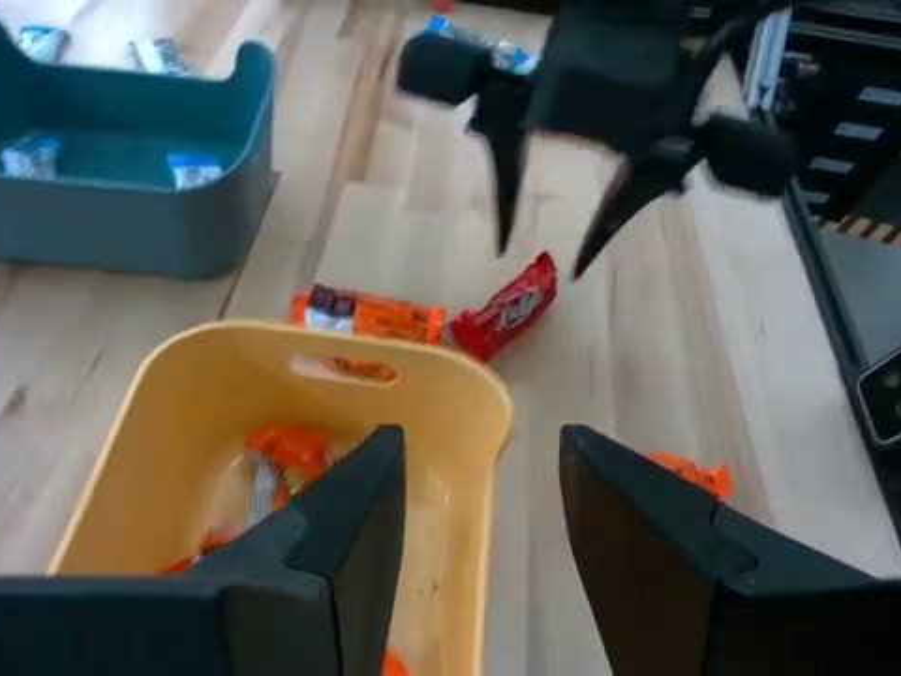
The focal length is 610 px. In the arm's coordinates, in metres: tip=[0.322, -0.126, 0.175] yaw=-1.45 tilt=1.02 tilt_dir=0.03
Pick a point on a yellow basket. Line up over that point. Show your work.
Yellow basket: pixel (226, 382)
Going straight down, the gripper lands at: (396, 654)
Error right in the image ≈ -0.080 m
Error up in the image ≈ 0.093 m
Image right, in the arm's axes = (cos(yaw), sin(yaw)) = (cos(-1.45), sin(-1.45)) = (0.121, -0.993)
Image up, in the arm's axes = (-sin(yaw), cos(yaw)) = (0.993, 0.121)
Move = error right × image right + error up × image up = -0.080 × (0.121, -0.993) + 0.093 × (0.993, 0.121) = (0.083, 0.091) m
Target = tip + move = (0.322, -0.126) + (0.083, 0.091) = (0.405, -0.035) m
Length of the move = √(0.083² + 0.091²) = 0.123 m
Lined up to begin with (within 0.02 m)? 0.123 ≥ 0.02, so no
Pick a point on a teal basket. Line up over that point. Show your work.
Teal basket: pixel (106, 216)
Going straight down, the gripper lands at: (396, 654)
Error right in the image ≈ -0.156 m
Error up in the image ≈ 0.181 m
Image right, in the arm's axes = (cos(yaw), sin(yaw)) = (cos(-1.45), sin(-1.45)) = (0.121, -0.993)
Image up, in the arm's axes = (-sin(yaw), cos(yaw)) = (0.993, 0.121)
Move = error right × image right + error up × image up = -0.156 × (0.121, -0.993) + 0.181 × (0.993, 0.121) = (0.161, 0.177) m
Target = tip + move = (0.322, -0.126) + (0.161, 0.177) = (0.483, 0.051) m
Length of the move = √(0.161² + 0.177²) = 0.239 m
Lined up to begin with (within 0.02 m)? 0.239 ≥ 0.02, so no
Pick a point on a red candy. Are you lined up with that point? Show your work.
Red candy: pixel (488, 327)
Going straight down, the gripper lands at: (396, 654)
Error right in the image ≈ 0.042 m
Error up in the image ≈ 0.156 m
Image right, in the arm's axes = (cos(yaw), sin(yaw)) = (cos(-1.45), sin(-1.45)) = (0.121, -0.993)
Image up, in the arm's axes = (-sin(yaw), cos(yaw)) = (0.993, 0.121)
Move = error right × image right + error up × image up = 0.042 × (0.121, -0.993) + 0.156 × (0.993, 0.121) = (0.160, -0.023) m
Target = tip + move = (0.322, -0.126) + (0.160, -0.023) = (0.482, -0.149) m
Length of the move = √(0.160² + (-0.023)²) = 0.162 m
Lined up (within 0.02 m)? 0.162 ≥ 0.02, so no
